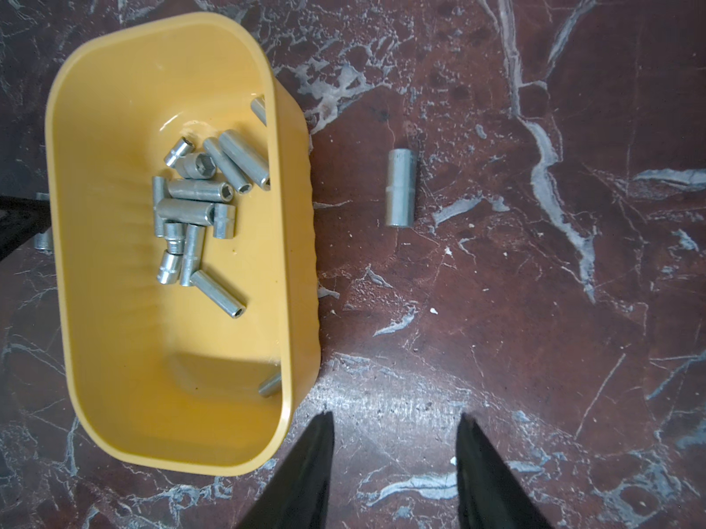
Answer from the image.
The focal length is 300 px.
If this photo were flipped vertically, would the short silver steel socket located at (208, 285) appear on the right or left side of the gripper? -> left
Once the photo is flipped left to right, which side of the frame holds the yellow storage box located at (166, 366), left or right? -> right
